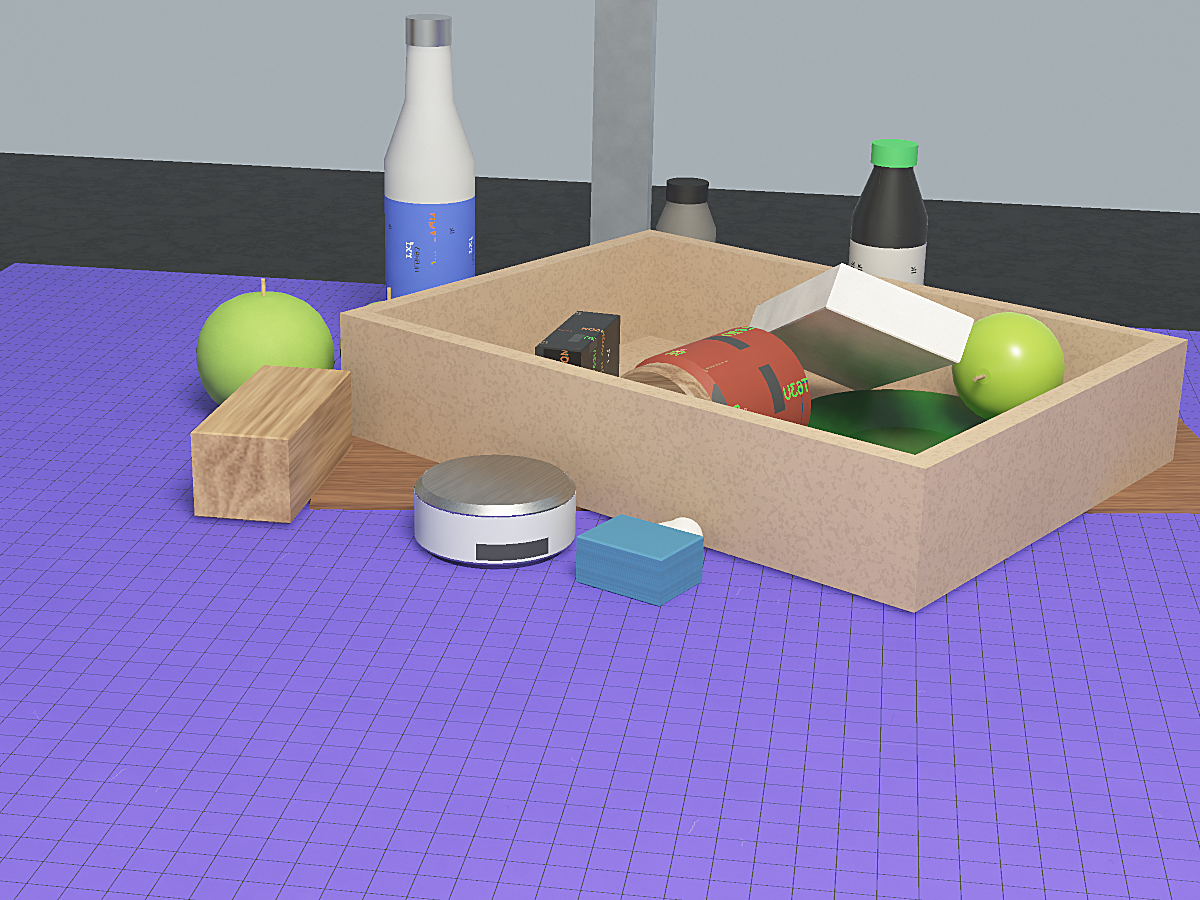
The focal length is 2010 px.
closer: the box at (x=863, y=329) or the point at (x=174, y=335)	the box at (x=863, y=329)
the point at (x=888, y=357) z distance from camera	115.7 cm
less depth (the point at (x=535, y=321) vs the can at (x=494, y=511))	the can at (x=494, y=511)
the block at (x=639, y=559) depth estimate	99.0 cm
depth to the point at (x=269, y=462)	106.8 cm
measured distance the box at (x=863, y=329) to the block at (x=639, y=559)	21.6 cm
